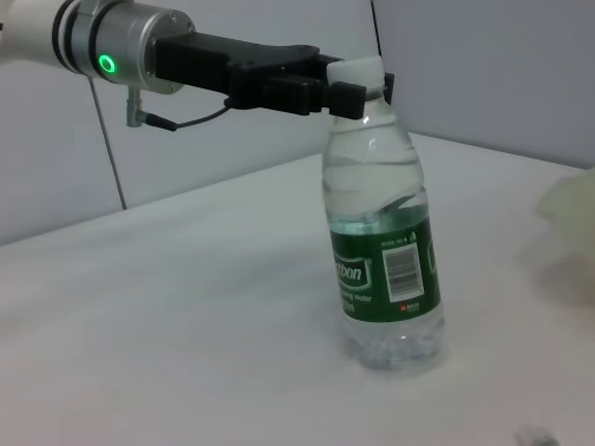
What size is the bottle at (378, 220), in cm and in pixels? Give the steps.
Physical size ≈ 17.9 cm
Edge pixels: (354, 62), (401, 368)
Size in pixels = √((401 - 354)² + (368 - 62)²) = 310 px
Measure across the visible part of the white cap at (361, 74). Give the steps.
Physical size ≈ 3.0 cm
Edge pixels: (329, 79), (383, 71)
Size in pixels = √((383 - 329)² + (79 - 71)²) = 55 px
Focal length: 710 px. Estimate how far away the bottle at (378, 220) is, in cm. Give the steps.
Depth = focal length × physical size / size in pixels = 710 × 17.9 / 310 = 41.0 cm
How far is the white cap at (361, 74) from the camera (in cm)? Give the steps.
Depth = focal length × physical size / size in pixels = 710 × 3.0 / 55 = 38.7 cm
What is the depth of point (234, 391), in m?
0.44
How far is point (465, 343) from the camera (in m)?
0.44
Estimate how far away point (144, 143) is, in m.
0.90
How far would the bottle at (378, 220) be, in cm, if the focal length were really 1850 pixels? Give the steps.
Depth = focal length × physical size / size in pixels = 1850 × 17.9 / 310 = 106.8 cm
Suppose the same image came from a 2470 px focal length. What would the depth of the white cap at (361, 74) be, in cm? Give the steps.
Depth = focal length × physical size / size in pixels = 2470 × 3.0 / 55 = 134.7 cm
